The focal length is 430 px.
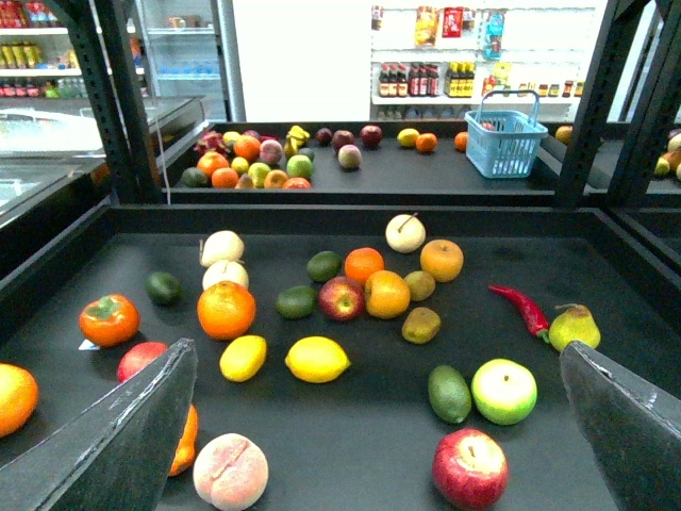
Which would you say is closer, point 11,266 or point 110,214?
point 11,266

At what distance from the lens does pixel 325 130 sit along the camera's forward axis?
5.516ft

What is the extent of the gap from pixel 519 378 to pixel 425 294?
0.271 metres

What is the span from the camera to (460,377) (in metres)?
0.602

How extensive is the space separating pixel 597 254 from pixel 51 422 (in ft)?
3.485

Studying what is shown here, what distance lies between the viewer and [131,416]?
7.3 centimetres

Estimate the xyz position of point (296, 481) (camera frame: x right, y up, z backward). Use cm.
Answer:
(-5.4, -26.8, -51.0)

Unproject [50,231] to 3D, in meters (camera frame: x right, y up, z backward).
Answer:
(-0.618, 0.061, -0.895)

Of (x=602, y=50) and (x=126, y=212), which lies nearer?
(x=602, y=50)

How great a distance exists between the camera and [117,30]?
871 millimetres

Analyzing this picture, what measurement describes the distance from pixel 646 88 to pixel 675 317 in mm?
519

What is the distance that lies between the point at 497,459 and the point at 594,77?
2.668 ft

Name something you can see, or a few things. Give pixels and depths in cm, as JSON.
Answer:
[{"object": "shelf", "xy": [362, 458], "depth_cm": 53.5}, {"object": "lemon", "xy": [317, 359], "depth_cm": 62.5}]

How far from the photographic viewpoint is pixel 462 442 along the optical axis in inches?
19.30

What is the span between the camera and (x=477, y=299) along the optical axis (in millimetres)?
810

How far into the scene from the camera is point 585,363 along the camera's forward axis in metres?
0.091

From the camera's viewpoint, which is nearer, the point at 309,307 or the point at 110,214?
the point at 309,307

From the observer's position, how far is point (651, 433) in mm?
74
